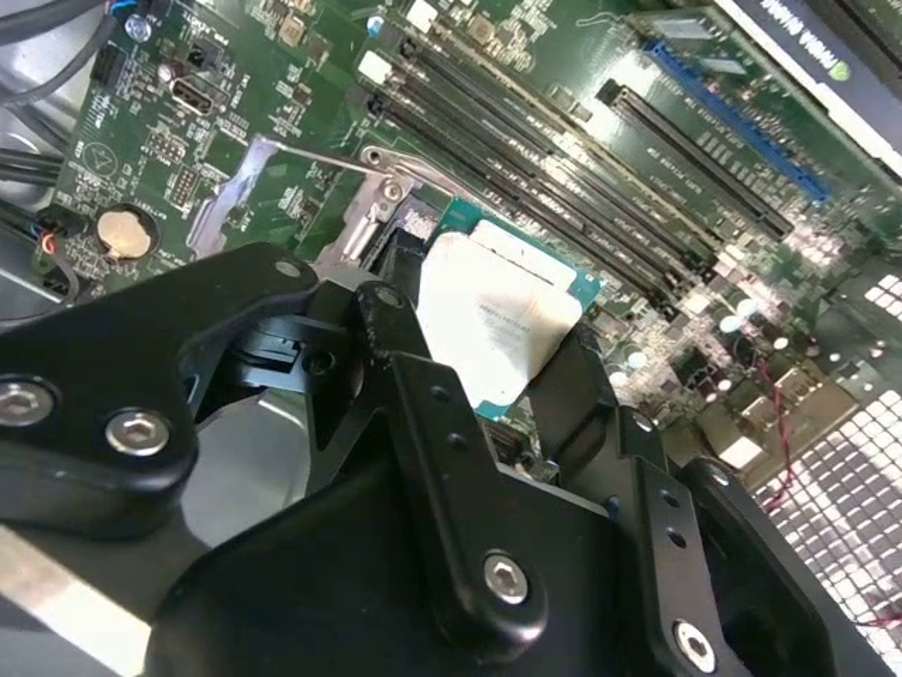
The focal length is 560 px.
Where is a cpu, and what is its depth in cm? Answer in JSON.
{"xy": [492, 318], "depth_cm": 14.5}
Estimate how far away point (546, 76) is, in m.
0.195
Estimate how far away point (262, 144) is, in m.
0.156
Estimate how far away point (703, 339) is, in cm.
24.9
